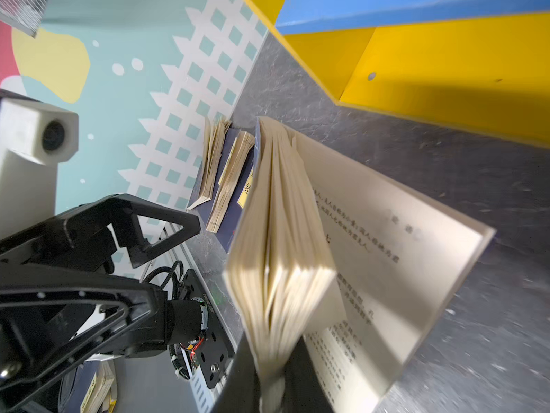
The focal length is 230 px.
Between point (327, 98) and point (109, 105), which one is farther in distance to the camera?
point (109, 105)

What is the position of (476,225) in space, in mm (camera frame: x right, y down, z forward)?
(53, 4, 61)

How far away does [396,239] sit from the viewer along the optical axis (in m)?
0.077

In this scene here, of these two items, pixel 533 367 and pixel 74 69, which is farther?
pixel 74 69

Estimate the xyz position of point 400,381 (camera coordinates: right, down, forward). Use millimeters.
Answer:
(111, 144, 211)

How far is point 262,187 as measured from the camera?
8.9 cm

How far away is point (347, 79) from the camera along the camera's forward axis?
1.013ft

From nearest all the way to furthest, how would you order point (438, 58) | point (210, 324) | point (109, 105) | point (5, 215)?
point (5, 215)
point (438, 58)
point (210, 324)
point (109, 105)

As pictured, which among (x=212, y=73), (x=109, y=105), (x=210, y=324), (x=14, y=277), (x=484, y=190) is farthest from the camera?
(x=212, y=73)

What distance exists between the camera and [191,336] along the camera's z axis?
14.90 inches

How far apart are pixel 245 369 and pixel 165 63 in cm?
58.8

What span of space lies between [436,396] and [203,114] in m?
0.619

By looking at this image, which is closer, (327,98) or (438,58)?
(438,58)

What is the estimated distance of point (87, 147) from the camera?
476mm

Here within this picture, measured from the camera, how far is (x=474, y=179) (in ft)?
0.682

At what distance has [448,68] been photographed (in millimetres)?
230

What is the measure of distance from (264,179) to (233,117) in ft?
1.584

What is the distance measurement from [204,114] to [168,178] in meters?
0.180

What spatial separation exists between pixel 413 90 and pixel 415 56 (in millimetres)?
40

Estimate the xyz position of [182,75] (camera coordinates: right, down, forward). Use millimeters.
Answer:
(-212, -282, 522)

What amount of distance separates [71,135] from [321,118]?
11.56 inches

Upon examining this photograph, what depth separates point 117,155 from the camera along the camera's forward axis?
1.683 ft

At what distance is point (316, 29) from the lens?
0.196m
